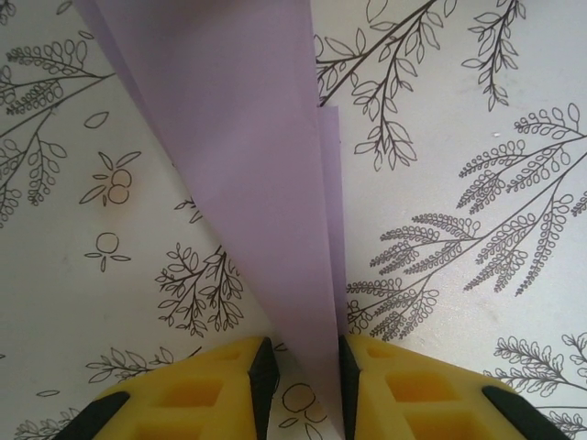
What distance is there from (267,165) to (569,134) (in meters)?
0.077

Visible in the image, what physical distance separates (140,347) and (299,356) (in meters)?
0.042

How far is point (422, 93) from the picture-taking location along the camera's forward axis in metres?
0.089

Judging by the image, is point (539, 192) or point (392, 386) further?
point (539, 192)

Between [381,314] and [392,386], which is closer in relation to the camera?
[392,386]

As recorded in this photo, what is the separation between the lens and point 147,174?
8.9 cm

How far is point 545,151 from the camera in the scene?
91mm

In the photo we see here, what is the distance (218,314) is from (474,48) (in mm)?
94

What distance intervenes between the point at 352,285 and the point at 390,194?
2.5 centimetres

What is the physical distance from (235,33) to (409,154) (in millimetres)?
52

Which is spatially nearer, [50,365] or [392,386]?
[392,386]

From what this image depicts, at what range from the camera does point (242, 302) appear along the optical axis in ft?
0.304

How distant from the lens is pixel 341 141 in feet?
0.294

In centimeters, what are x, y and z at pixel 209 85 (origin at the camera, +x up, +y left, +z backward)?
(3.3, 2.1, -8.7)

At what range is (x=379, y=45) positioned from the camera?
0.088 m

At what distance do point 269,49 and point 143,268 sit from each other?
6.3 cm

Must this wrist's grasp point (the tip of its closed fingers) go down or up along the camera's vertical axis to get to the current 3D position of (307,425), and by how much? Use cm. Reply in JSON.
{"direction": "down", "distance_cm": 2.1}

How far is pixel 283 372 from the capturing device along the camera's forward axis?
9.5 cm

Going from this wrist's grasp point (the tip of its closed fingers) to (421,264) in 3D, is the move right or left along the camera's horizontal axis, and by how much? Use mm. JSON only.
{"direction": "right", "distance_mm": 31}

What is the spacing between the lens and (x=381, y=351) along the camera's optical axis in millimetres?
80

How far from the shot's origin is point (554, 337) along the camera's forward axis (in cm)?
9.5

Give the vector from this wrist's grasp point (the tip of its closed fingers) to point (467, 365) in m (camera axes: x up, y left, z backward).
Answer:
(-0.005, -0.044, -0.002)

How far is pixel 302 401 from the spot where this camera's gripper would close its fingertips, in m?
0.014

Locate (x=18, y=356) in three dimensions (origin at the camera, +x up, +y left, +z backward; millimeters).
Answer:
(-36, 73, -93)

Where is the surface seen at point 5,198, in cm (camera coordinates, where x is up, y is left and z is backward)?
(0.6, 7.4, -8.9)
